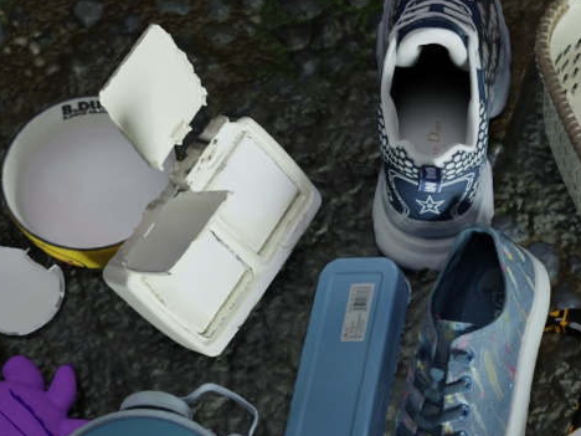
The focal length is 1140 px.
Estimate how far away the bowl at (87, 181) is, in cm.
77.9
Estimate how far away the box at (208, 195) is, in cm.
71.6
